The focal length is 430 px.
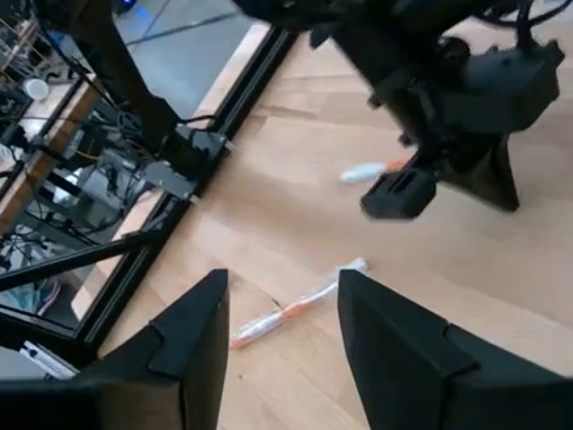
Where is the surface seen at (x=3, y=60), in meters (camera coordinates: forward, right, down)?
(4.272, -3.026, -1.648)

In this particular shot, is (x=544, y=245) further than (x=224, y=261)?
No

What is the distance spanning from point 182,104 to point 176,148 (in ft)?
8.54

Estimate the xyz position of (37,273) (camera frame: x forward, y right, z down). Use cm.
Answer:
(57.6, -35.6, 8.3)

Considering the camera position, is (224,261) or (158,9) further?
(158,9)

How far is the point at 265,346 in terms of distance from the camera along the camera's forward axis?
457 millimetres

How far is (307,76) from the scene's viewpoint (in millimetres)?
673

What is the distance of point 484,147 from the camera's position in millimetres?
332

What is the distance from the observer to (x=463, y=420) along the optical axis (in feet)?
0.19

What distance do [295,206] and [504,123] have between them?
0.28 metres

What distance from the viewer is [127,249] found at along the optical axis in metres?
0.65

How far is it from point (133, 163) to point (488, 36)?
243.3cm

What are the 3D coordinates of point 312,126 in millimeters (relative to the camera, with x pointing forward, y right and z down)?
(599, 35, -123)

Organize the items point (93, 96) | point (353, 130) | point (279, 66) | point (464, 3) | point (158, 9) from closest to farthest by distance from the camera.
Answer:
point (464, 3), point (353, 130), point (279, 66), point (93, 96), point (158, 9)

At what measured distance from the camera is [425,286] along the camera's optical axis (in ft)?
1.26

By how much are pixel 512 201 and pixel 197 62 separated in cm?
333.9

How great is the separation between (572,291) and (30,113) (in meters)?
2.39

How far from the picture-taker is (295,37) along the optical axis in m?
0.75

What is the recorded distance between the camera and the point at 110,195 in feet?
8.86

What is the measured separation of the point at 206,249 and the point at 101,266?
0.29 meters

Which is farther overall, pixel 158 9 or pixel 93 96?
pixel 158 9

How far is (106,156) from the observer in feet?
9.41

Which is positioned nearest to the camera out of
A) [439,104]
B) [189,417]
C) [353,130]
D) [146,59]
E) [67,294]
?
[189,417]
